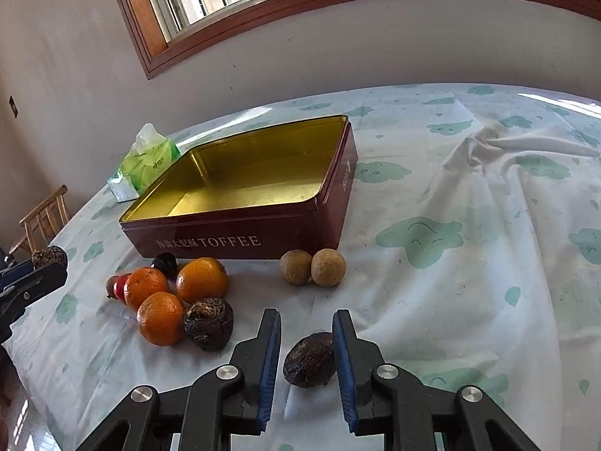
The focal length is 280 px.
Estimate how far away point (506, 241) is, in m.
0.166
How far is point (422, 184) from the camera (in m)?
0.247
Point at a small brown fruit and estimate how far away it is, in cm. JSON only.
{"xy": [329, 263], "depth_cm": 18.1}
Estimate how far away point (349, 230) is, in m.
0.229
